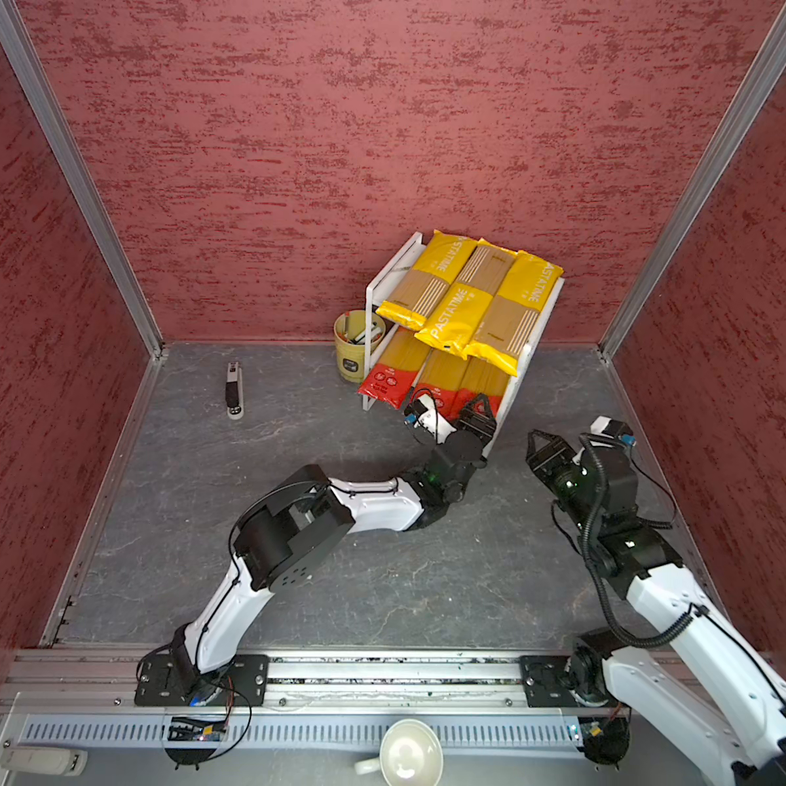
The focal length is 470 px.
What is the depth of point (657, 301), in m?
1.082
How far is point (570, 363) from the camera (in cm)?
119.9
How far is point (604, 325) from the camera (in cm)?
122.6
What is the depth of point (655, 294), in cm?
109.1
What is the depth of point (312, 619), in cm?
81.8
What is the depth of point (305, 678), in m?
0.767
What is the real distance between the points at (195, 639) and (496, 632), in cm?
49.0
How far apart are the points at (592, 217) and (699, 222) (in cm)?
20.4
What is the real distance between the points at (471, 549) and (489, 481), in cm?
15.7
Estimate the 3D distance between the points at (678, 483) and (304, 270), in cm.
93.7
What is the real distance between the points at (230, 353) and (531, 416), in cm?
75.7
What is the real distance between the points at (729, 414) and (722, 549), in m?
0.253
